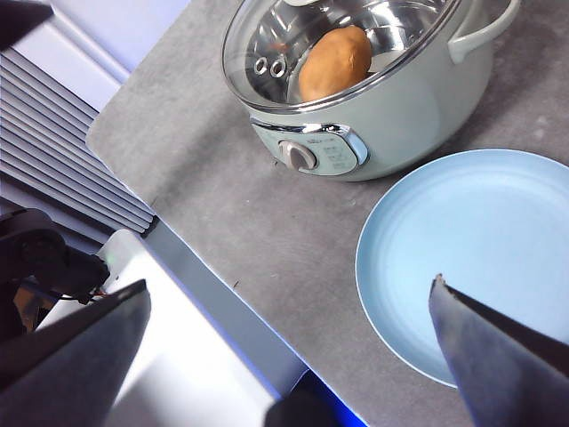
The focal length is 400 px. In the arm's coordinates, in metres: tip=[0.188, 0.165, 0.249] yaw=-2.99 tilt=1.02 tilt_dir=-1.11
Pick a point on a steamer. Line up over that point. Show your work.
Steamer: at (373, 106)
Going straight down, the gripper lands at: (421, 397)
Gap right in the picture ≈ 0.017 m, after correcting for the viewing angle (in raw pixels, the point is left of the landing spot)
Gap up in the picture ≈ 0.196 m
Picture right, in the arm's axes = (cos(yaw), sin(yaw)) = (cos(-2.99), sin(-2.99)) = (-0.989, -0.151)
Picture up, in the arm's axes = (-sin(yaw), cos(yaw)) = (0.151, -0.989)
Move = gap right * picture right + gap up * picture up = 0.017 * (-0.989, -0.151) + 0.196 * (0.151, -0.989) = (0.013, -0.196) m
New position = tip + move = (0.188, 0.165) + (0.013, -0.196) = (0.201, -0.031) m
Distance to move = sqrt(0.013^2 + (-0.196)^2) = 0.196 m
Lined up already (within 0.02 m)? 0.196 >= 0.02, so no
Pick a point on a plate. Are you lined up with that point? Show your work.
Plate: at (480, 259)
Going straight down, the gripper lands at: (421, 397)
Gap right in the picture ≈ 0.067 m
Gap up in the picture ≈ 0.101 m
Picture right, in the arm's axes = (cos(yaw), sin(yaw)) = (cos(-2.99), sin(-2.99)) = (-0.989, -0.151)
Picture up, in the arm's axes = (-sin(yaw), cos(yaw)) = (0.151, -0.989)
Move = gap right * picture right + gap up * picture up = 0.067 * (-0.989, -0.151) + 0.101 * (0.151, -0.989) = (-0.051, -0.110) m
New position = tip + move = (0.188, 0.165) + (-0.051, -0.110) = (0.137, 0.055) m
Distance to move = sqrt((-0.051)^2 + (-0.110)^2) = 0.121 m
Lined up (within 0.02 m)? 0.121 >= 0.02, so no
